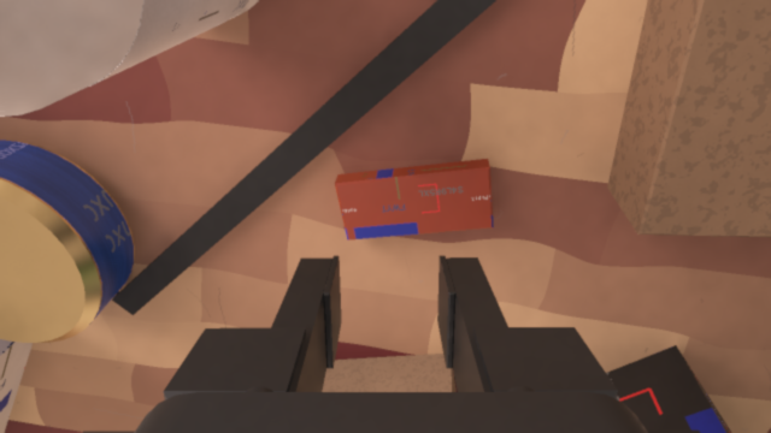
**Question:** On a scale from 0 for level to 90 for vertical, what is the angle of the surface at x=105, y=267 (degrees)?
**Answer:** 90°

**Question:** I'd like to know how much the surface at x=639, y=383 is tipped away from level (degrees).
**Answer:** 90°

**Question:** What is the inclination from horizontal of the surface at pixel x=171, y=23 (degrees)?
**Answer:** 90°

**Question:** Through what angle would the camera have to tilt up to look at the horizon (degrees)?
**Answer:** 59°

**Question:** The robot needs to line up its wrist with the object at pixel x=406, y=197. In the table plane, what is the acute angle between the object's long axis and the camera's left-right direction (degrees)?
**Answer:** 9°

